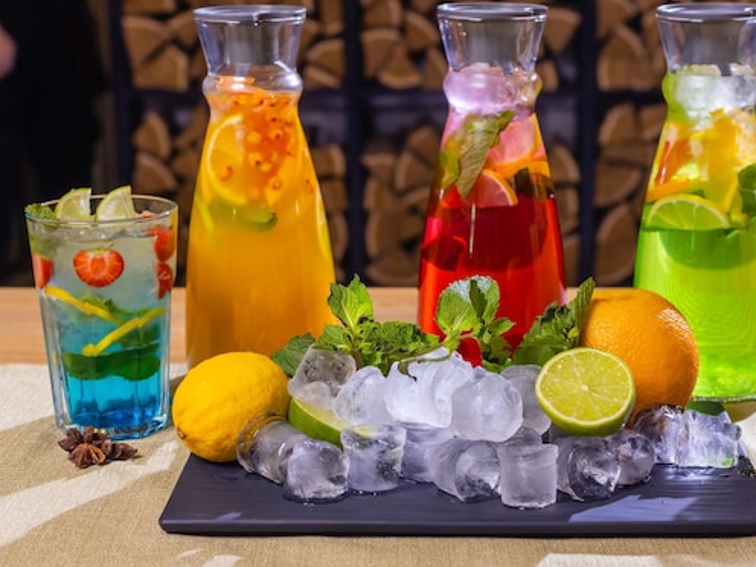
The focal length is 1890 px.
Say how far pixel [116, 360] is from the black slate tray located at [451, 515]. Give it in feet.
approx. 0.9 feet
From this vantage point, how far off is the pile of ice cubes? Give it in feet.
approx. 3.7 feet
Say the depth of the orange lemonade bottle located at [253, 192]. Give it in feet.
approx. 4.2 feet
Which object lies further away from the lens, the glass carafe with green drink located at [717, 201] or the black slate tray?
the glass carafe with green drink
camera to the glass carafe with red drink located at [491, 169] distance pls
Give it in feet.
approx. 4.2 feet
